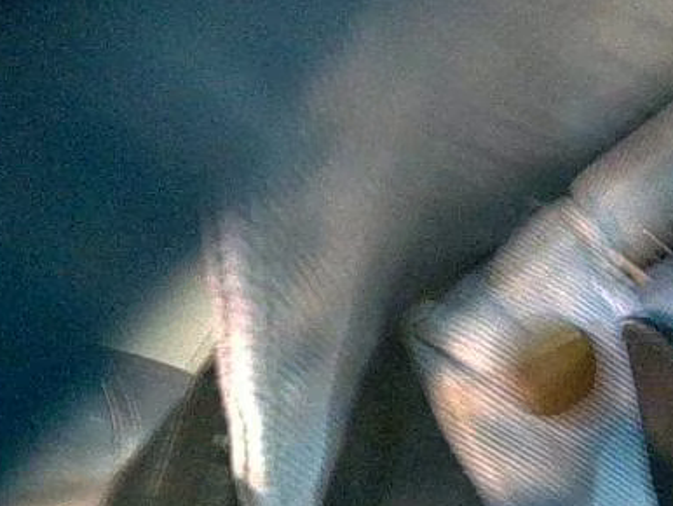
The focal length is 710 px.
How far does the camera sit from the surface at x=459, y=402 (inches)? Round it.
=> About 4in from the camera.
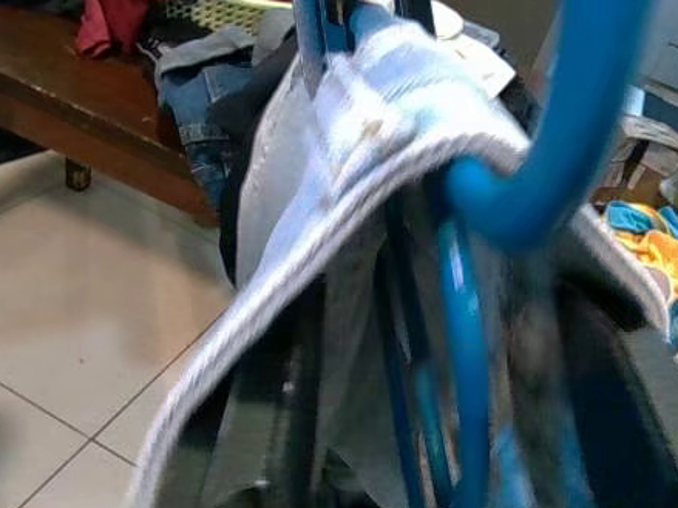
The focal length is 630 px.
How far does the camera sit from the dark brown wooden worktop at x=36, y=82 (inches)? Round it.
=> About 23in from the camera.
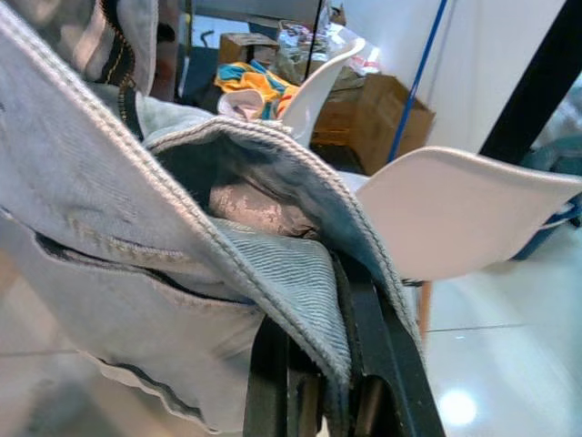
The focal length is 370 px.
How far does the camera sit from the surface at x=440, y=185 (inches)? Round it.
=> About 20in from the camera.
